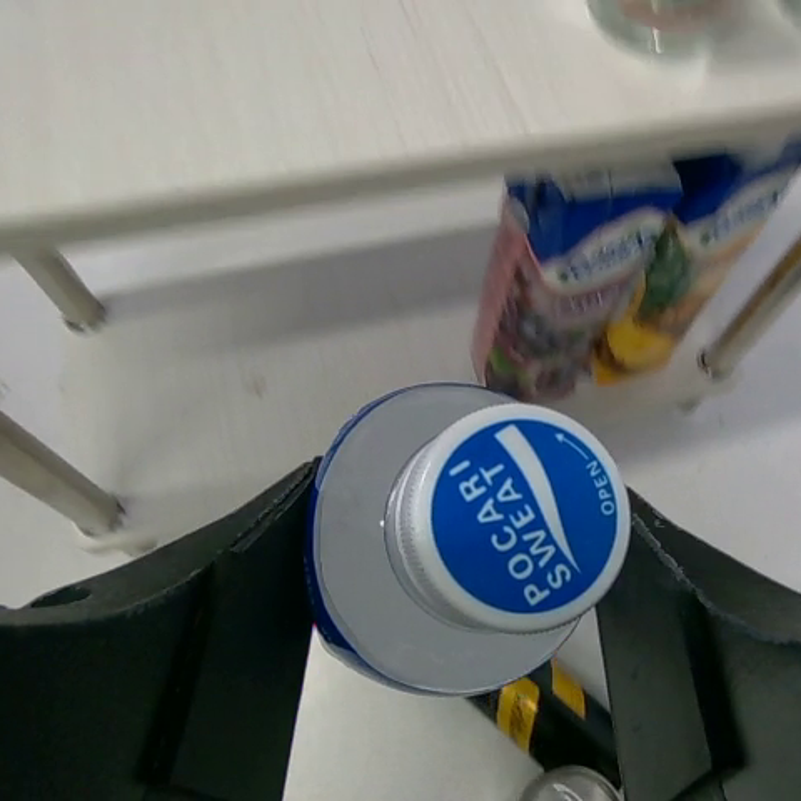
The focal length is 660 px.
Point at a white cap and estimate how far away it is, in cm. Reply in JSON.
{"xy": [508, 524], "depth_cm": 8.3}
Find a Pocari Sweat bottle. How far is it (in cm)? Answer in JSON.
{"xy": [469, 518], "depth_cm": 8.3}
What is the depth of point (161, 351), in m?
0.480
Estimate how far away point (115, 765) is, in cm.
6.8
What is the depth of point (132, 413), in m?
0.457
